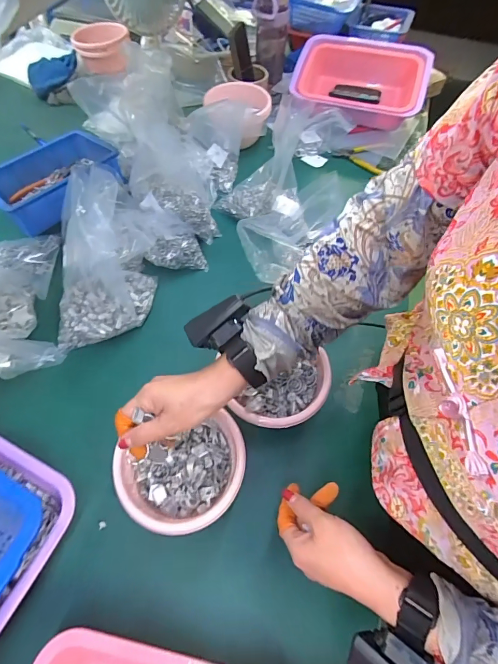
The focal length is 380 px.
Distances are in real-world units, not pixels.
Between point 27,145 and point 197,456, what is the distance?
889mm

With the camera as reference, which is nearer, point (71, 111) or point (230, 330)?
point (230, 330)

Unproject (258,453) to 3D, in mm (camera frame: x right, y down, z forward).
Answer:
(12, 169, 559)

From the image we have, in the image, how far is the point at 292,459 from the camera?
0.561 meters

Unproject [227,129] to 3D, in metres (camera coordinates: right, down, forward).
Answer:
(-0.047, -0.427, 0.766)

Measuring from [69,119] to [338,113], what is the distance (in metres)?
0.713

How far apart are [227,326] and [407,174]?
8.26 inches

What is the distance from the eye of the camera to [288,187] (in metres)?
0.787

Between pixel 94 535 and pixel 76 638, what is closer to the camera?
pixel 76 638

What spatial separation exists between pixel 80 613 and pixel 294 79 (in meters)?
1.087

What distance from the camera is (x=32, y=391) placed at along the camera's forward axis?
1.940 ft

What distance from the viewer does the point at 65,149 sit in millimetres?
805

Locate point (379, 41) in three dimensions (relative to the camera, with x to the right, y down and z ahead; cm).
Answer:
(35.4, -79.3, 99.6)

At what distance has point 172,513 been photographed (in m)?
0.473

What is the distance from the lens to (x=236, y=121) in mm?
765

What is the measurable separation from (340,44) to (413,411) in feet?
3.481

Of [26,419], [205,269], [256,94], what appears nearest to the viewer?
[26,419]

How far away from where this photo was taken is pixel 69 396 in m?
0.602

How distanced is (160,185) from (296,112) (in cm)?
32.0

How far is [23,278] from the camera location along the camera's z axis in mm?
629

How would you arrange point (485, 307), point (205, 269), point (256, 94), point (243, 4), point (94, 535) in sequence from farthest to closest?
point (243, 4)
point (256, 94)
point (205, 269)
point (94, 535)
point (485, 307)

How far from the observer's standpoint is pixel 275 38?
3.152 ft
